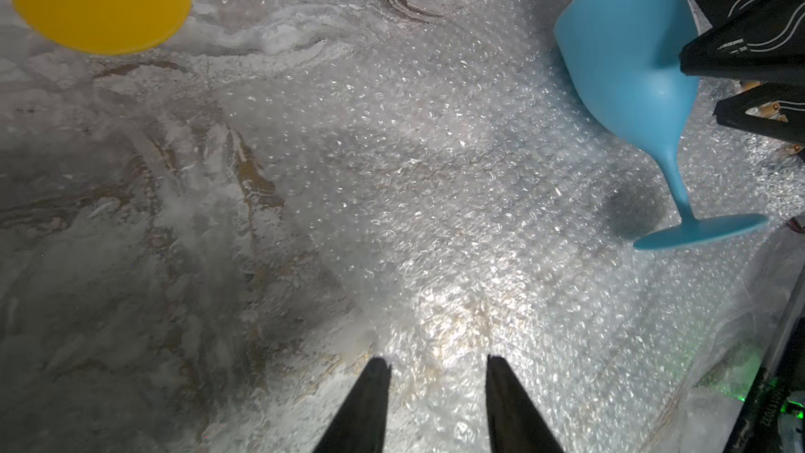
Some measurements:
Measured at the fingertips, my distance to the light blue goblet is 22.4 centimeters.
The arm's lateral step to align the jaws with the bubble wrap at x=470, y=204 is 1.9 centimeters to the right.
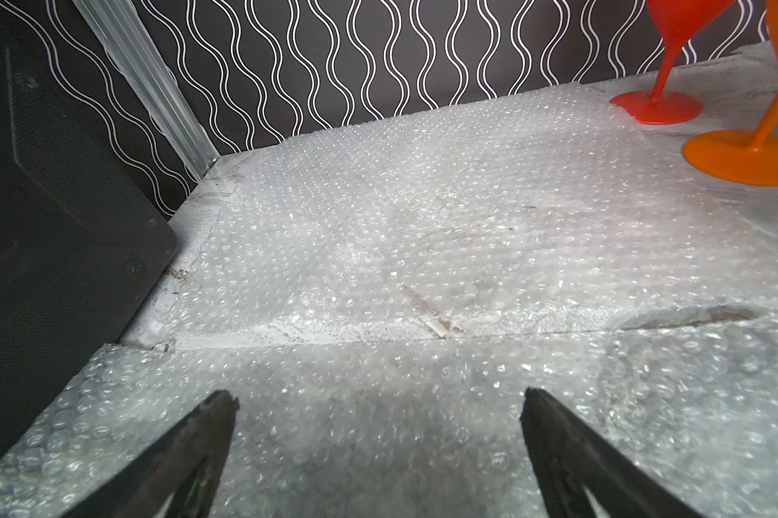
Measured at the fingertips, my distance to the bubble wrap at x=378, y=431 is 7.1 centimeters.
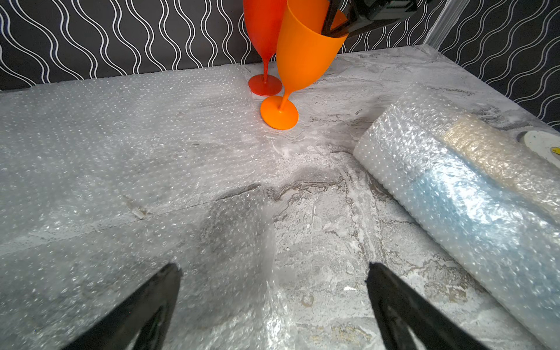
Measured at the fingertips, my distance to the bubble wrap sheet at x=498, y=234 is 25.1 centimeters.
